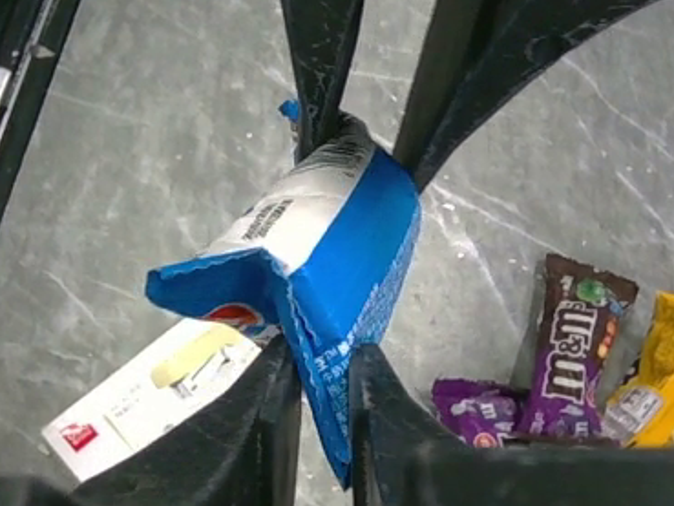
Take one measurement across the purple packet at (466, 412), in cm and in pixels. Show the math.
Real span ≈ 4.3 cm
Edge pixels: (438, 409), (515, 418)
Apparent span = √((515 - 438)² + (418 - 409)²) = 78 px
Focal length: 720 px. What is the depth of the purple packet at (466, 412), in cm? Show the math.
Depth = focal length · real span / apparent span = 720 · 4.3 / 78 = 39.7 cm
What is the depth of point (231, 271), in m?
0.13
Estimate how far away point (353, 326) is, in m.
0.13
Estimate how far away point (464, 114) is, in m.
0.17
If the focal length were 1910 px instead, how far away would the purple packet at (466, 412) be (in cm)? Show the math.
Depth = focal length · real span / apparent span = 1910 · 4.3 / 78 = 105.3 cm
